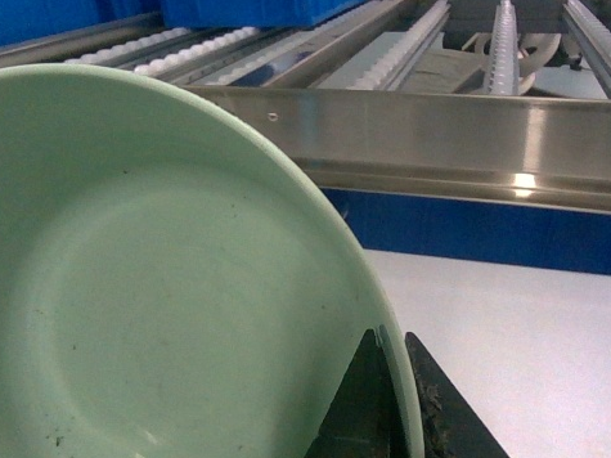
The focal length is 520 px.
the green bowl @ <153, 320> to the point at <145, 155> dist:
4 cm.
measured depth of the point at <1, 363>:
13 cm.
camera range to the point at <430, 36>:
90 cm.
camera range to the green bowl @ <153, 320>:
13 cm.
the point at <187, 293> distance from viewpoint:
12 cm.
